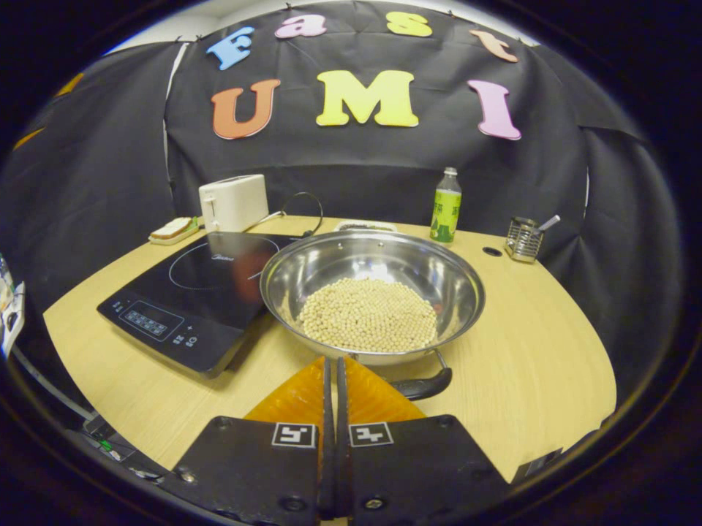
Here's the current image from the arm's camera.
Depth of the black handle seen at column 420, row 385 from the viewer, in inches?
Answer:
about 5 in
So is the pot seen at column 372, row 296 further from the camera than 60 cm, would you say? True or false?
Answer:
false
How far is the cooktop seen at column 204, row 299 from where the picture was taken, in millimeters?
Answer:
about 247 mm
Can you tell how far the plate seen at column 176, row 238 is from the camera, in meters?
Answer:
about 0.51 m
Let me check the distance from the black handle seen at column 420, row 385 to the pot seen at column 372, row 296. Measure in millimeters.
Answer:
about 197 mm
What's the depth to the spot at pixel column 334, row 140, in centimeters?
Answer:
about 71 cm
